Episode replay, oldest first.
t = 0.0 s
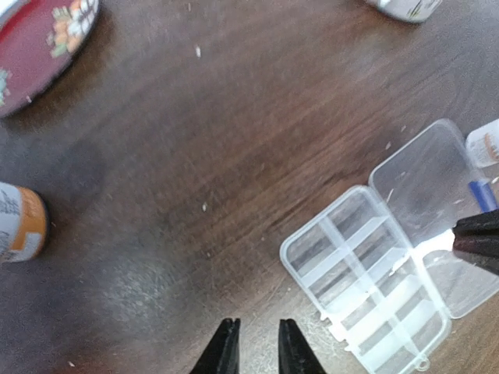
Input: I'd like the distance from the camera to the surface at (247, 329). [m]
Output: Approx. 0.146 m
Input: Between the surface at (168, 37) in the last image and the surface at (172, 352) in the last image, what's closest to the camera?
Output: The surface at (172, 352) in the last image
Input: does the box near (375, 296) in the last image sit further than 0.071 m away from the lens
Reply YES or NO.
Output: YES
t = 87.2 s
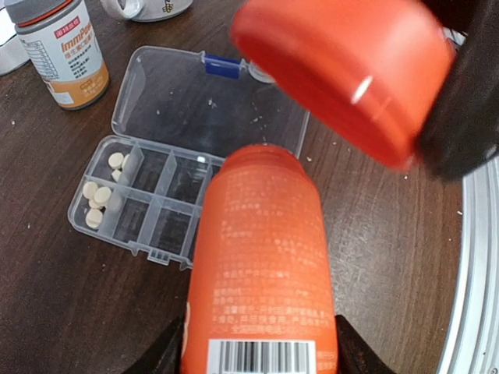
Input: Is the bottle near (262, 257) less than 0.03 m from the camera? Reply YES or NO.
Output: NO
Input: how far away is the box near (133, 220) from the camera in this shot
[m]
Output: Approx. 0.151 m
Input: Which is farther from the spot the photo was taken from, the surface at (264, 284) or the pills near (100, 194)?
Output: The pills near (100, 194)
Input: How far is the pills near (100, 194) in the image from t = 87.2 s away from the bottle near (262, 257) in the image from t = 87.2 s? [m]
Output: Approx. 0.126 m
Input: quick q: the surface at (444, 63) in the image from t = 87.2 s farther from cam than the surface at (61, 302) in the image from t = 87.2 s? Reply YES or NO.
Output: NO
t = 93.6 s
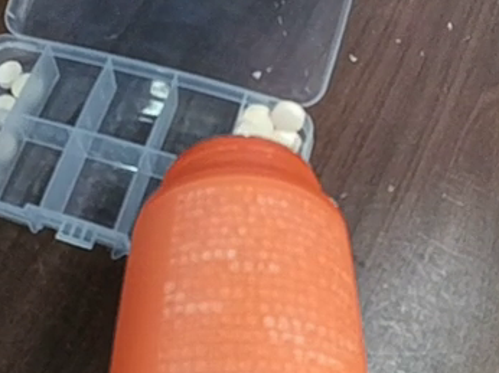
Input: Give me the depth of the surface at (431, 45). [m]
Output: Approx. 0.216 m
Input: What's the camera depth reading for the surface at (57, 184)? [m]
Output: Approx. 0.154 m
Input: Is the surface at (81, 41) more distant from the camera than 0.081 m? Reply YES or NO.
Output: YES
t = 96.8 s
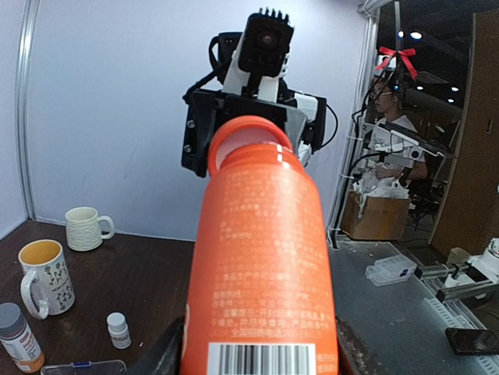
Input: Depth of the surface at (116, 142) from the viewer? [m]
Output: Approx. 0.662 m
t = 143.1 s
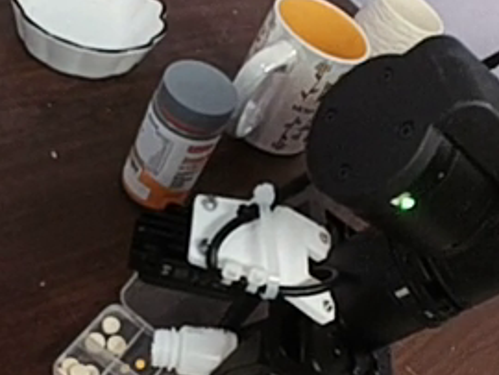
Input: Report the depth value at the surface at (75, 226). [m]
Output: Approx. 0.424 m
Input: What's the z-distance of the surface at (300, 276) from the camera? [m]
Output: Approx. 0.276 m
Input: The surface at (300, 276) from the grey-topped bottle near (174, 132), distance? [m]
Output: Approx. 0.162 m
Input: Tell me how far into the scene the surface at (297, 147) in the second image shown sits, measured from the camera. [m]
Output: Approx. 0.187 m
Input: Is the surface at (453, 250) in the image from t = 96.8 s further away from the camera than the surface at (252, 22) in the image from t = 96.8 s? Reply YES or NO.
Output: YES
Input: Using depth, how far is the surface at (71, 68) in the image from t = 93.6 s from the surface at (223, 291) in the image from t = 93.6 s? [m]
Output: Approx. 0.135 m
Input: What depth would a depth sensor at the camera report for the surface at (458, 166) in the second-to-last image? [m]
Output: Approx. 2.282 m
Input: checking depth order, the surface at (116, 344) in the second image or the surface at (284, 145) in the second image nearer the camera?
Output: The surface at (116, 344) in the second image
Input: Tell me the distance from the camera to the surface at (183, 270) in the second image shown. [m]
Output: Approx. 0.145 m
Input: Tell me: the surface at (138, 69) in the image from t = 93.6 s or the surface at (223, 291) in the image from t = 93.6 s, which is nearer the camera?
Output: The surface at (223, 291) in the image from t = 93.6 s
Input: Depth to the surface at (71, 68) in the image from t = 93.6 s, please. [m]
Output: Approx. 0.178 m
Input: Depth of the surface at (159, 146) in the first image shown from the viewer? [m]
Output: Approx. 0.159 m
